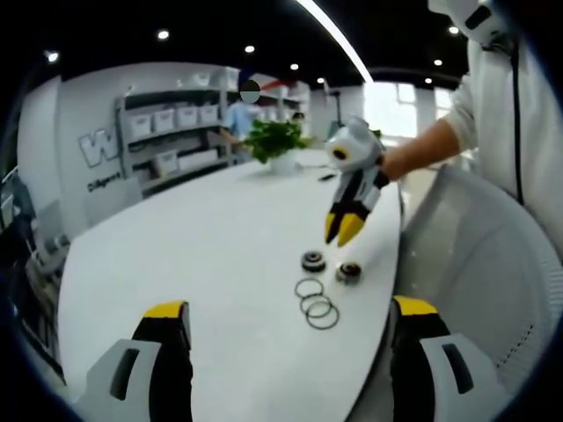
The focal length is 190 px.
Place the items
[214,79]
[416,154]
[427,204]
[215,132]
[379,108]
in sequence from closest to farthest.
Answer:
[416,154] → [427,204] → [214,79] → [215,132] → [379,108]

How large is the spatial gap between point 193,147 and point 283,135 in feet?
7.743

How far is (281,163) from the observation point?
95.3 cm

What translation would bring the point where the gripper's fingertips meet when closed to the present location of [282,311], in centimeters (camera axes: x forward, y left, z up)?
(11.7, 0.9, -7.3)

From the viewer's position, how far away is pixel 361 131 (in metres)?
0.238

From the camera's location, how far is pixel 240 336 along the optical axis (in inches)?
7.75

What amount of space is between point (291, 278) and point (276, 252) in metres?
0.079

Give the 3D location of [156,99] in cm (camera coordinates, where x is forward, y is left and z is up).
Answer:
(162.9, 168.7, 148.7)

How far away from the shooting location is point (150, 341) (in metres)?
0.050

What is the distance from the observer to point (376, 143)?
0.824 ft

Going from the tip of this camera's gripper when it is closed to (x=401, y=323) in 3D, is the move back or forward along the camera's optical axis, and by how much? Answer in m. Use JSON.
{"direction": "back", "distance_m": 0.043}

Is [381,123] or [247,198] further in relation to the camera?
[381,123]

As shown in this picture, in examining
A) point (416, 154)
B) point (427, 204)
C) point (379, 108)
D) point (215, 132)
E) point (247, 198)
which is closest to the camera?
point (416, 154)

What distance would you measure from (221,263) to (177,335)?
0.957ft

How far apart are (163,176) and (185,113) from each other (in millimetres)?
823

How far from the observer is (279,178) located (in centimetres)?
87.6

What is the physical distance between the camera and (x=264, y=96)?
9.784ft

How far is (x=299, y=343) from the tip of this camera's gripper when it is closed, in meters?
0.118

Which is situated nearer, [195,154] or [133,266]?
[133,266]

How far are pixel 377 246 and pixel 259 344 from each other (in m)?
0.281

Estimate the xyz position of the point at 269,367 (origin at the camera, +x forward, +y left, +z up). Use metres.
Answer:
(0.158, 0.019, -0.169)

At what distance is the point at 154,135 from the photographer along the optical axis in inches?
62.16

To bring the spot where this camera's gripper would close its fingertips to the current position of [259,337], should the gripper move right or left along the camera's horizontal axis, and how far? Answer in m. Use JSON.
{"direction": "left", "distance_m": 0.038}

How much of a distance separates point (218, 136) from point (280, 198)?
273.5cm

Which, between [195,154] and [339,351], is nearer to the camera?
[339,351]

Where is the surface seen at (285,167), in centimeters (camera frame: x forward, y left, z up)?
(96.7, 0.9, 25.1)

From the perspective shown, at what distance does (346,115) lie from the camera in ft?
14.955
